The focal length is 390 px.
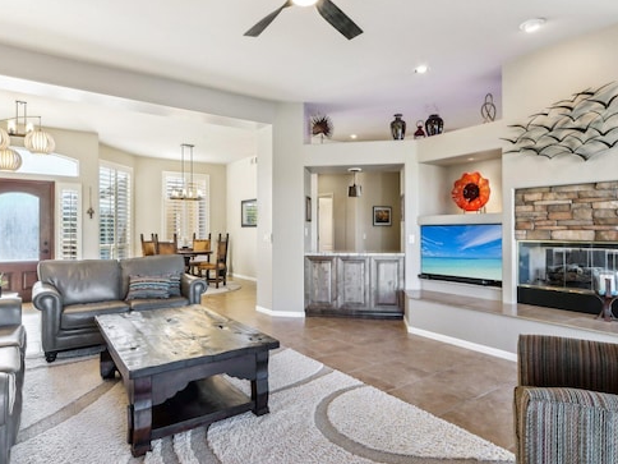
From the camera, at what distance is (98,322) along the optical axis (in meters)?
3.10

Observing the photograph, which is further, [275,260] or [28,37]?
[275,260]

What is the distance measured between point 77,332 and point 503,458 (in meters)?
3.67

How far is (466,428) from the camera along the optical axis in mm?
2438

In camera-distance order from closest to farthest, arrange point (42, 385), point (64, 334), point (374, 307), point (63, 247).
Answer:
point (42, 385) < point (64, 334) < point (374, 307) < point (63, 247)

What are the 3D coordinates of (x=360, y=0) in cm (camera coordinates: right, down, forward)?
(41, -181, 304)

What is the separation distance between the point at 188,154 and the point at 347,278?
17.5 feet

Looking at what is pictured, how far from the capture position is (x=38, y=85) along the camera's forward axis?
3917mm

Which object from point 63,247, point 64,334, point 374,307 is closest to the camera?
point 64,334

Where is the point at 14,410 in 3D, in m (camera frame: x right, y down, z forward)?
(-1.60, 0.97, 2.18)

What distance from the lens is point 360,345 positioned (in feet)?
13.7

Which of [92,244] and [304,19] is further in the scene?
[92,244]

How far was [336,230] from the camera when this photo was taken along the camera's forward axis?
841 centimetres

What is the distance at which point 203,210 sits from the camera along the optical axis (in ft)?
33.0

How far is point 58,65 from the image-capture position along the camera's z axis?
3.96m

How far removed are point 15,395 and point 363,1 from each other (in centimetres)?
350

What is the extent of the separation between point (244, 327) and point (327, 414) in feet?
2.75

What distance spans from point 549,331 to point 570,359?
1891 mm

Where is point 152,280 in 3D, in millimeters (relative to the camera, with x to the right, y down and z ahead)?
(-1755, 544, 4447)

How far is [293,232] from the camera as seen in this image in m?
5.61

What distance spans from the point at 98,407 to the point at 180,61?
3317mm

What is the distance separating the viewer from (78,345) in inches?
149

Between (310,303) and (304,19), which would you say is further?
(310,303)
